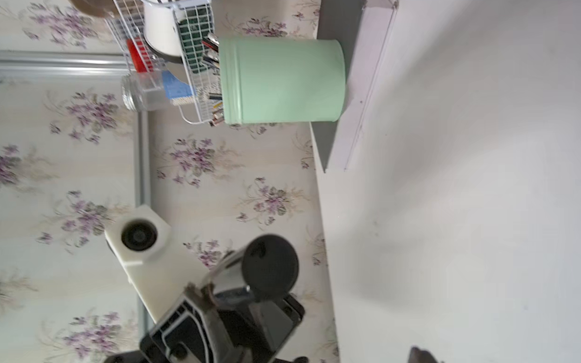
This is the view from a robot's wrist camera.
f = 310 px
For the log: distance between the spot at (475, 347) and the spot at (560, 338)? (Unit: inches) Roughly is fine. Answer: 3 inches
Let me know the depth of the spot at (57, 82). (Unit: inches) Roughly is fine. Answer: 31 inches
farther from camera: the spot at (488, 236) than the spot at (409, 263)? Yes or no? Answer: no
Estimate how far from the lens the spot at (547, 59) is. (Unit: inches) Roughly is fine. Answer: 7 inches
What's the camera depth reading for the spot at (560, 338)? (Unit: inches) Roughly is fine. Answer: 7 inches
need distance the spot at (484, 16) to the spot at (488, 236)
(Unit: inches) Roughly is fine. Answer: 6 inches
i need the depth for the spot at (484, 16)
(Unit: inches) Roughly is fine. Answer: 9 inches
